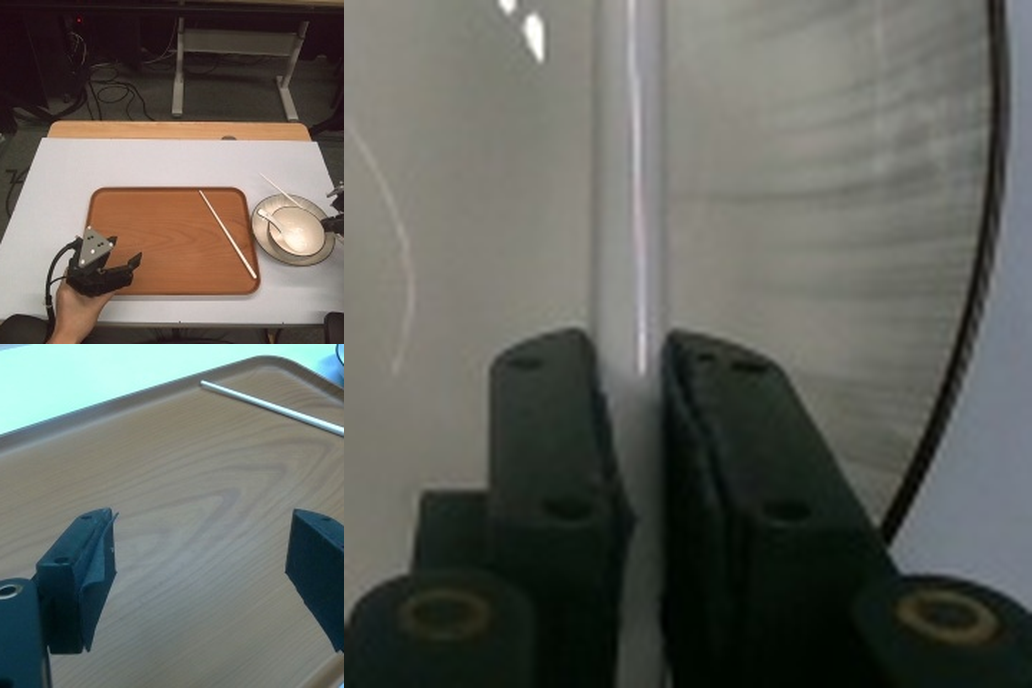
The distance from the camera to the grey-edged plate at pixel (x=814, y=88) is 13.0cm.
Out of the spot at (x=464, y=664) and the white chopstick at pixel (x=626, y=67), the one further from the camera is the white chopstick at pixel (x=626, y=67).
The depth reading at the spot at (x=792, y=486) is 7.9cm.
